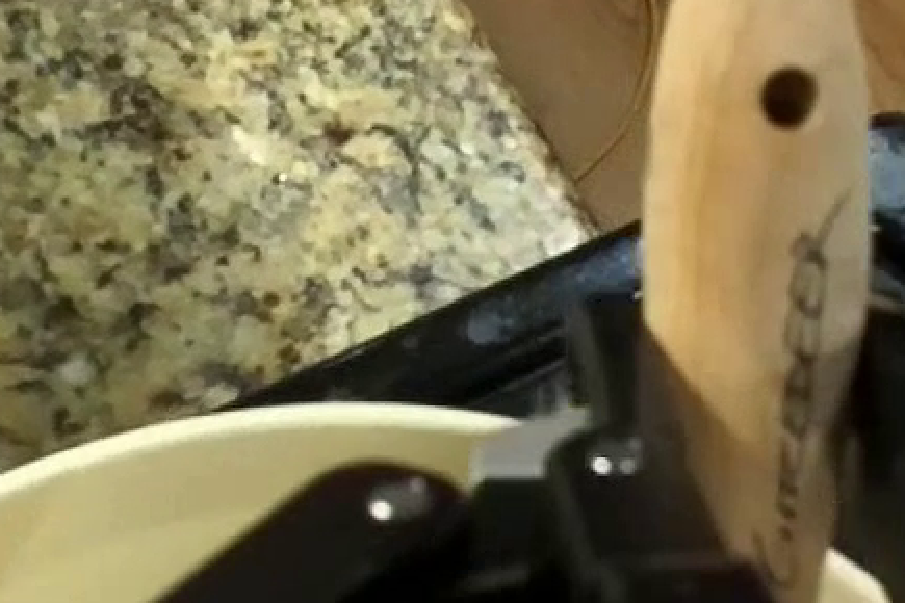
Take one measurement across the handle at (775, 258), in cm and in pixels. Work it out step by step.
Physical span ≈ 2.2 cm
Opposite edges: (643, 258), (868, 258)
Span in the image = 868 − 643 = 225 px
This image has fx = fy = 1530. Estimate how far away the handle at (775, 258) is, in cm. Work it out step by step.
Depth = focal length × physical span / span in the image = 1530 × 2.2 / 225 = 15.0 cm
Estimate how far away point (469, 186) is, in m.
0.423
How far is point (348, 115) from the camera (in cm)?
42.6
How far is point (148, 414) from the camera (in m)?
0.380
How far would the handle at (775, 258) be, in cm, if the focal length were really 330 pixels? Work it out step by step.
Depth = focal length × physical span / span in the image = 330 × 2.2 / 225 = 3.2 cm
